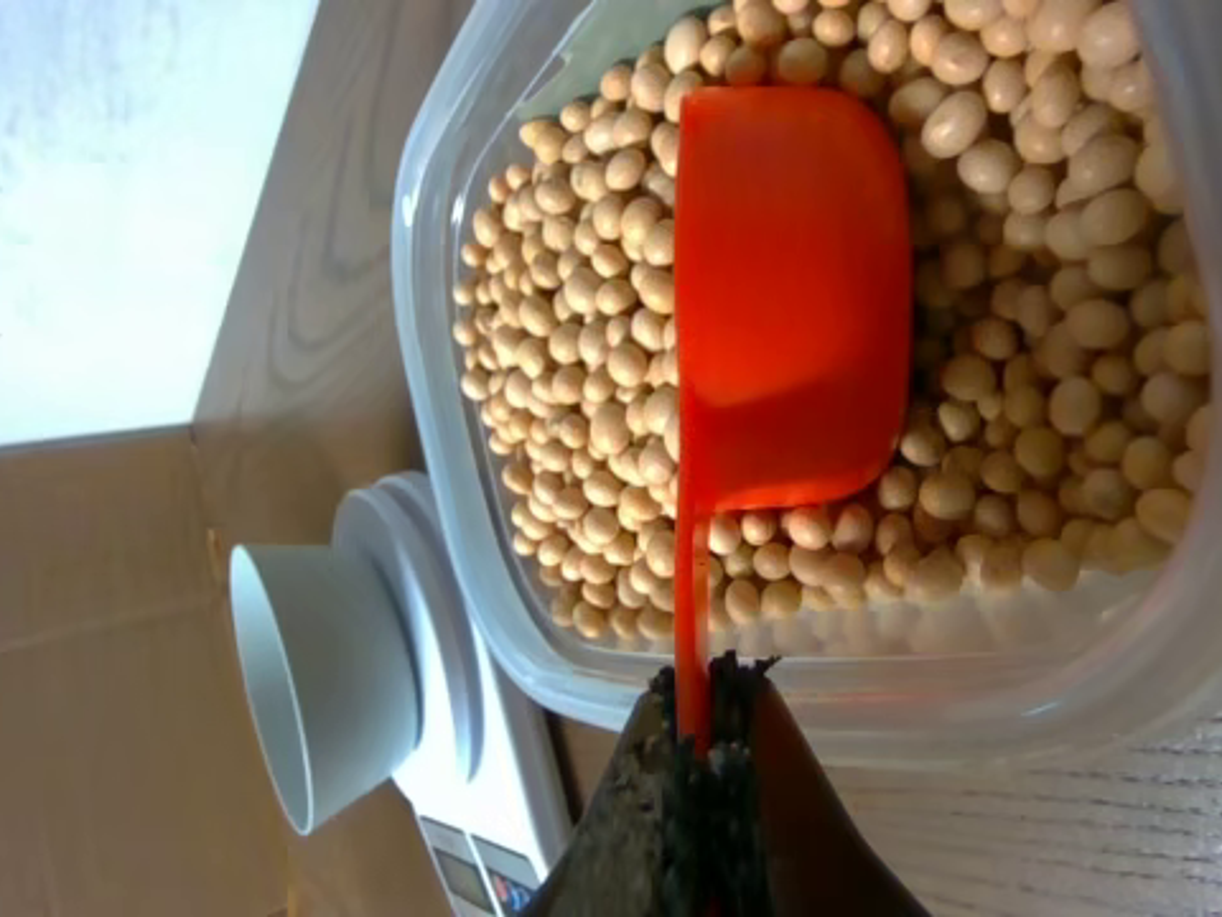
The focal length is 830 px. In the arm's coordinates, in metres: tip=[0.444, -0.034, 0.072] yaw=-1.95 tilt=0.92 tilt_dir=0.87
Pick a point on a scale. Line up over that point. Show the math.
Scale: pixel (477, 778)
Spot straight below the gripper: (828, 698)
Gap right in the image ≈ -0.228 m
Gap up in the image ≈ -0.138 m
Image right, in the arm's axes = (cos(yaw), sin(yaw)) = (cos(-1.95), sin(-1.95)) = (-0.370, -0.929)
Image up, in the arm's axes = (-sin(yaw), cos(yaw)) = (0.929, -0.370)
Move = gap right × image right + gap up × image up = -0.228 × (-0.370, -0.929) + (-0.138) × (0.929, -0.370) = (-0.044, 0.263) m
New position = tip + move = (0.444, -0.034) + (-0.044, 0.263) = (0.400, 0.229) m
Distance to move = √((-0.044)² + 0.263²) = 0.267 m
Lined up already (within 0.02 m)? 0.267 ≥ 0.02, so no
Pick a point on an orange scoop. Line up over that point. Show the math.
Orange scoop: pixel (793, 215)
Spot straight below the gripper: (828, 698)
Gap right in the image ≈ -0.007 m
Gap up in the image ≈ 0.062 m
Image right, in the arm's axes = (cos(yaw), sin(yaw)) = (cos(-1.95), sin(-1.95)) = (-0.370, -0.929)
Image up, in the arm's axes = (-sin(yaw), cos(yaw)) = (0.929, -0.370)
Move = gap right × image right + gap up × image up = -0.007 × (-0.370, -0.929) + 0.062 × (0.929, -0.370) = (0.060, -0.016) m
New position = tip + move = (0.444, -0.034) + (0.060, -0.016) = (0.504, -0.050) m
Distance to move = √(0.060² + (-0.016)²) = 0.062 m
Lined up already (within 0.02 m)? 0.062 ≥ 0.02, so no
